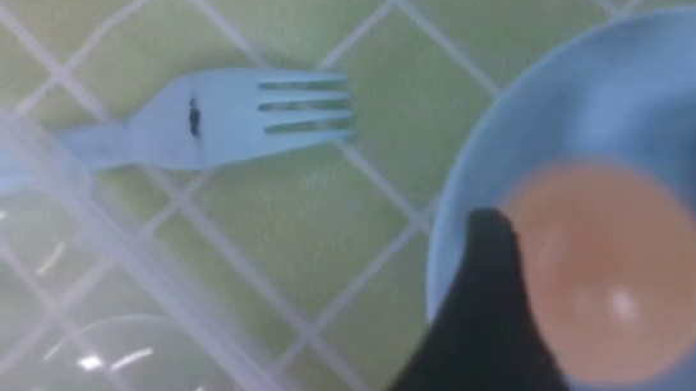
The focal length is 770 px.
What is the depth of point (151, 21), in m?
0.233
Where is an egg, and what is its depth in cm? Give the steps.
Position in the image: (617, 261)
Edge pixels: (586, 161), (648, 378)
Apparent size = √((648 - 586)² + (378 - 161)²) = 226 px
Real size ≈ 4.8 cm
Distance = focal length · real size / apparent size = 770 · 4.8 / 226 = 16.4 cm
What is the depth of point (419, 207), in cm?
21.5
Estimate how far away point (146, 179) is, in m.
0.217
